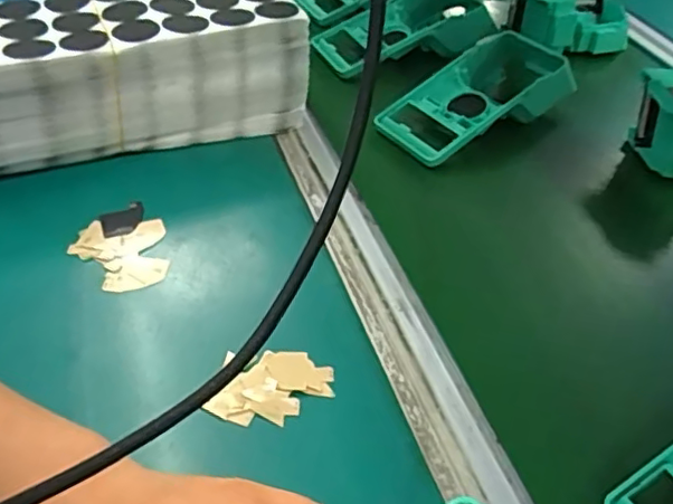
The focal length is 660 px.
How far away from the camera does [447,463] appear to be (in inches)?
13.71

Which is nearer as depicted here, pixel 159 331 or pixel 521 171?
pixel 159 331

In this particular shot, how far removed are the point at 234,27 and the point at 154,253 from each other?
0.618ft

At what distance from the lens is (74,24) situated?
523mm

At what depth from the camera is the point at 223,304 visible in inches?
16.99

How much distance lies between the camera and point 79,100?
0.496m

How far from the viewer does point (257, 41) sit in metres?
0.532

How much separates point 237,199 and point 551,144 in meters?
0.281

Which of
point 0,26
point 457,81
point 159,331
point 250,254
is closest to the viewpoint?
point 159,331

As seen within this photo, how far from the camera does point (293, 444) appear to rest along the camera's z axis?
0.358 m

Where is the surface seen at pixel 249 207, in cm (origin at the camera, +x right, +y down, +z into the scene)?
(-6.6, -3.4, 50.7)

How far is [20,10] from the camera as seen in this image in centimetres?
52.8

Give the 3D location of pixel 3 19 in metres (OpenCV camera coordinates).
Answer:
(-0.252, -0.176, 0.516)

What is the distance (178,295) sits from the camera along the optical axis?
437mm

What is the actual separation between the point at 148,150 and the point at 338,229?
18.4 centimetres

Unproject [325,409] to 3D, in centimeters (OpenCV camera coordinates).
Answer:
(-0.6, 9.0, 37.4)

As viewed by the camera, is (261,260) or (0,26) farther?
(0,26)

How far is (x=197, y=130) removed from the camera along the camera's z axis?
556 mm

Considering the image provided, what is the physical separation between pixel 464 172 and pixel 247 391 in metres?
0.286

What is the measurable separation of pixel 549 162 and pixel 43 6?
0.429 m

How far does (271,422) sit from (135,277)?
148 millimetres

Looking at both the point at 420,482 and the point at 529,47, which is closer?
the point at 420,482

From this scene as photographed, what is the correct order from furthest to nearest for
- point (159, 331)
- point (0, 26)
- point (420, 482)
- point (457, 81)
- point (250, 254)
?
point (457, 81) → point (0, 26) → point (250, 254) → point (159, 331) → point (420, 482)
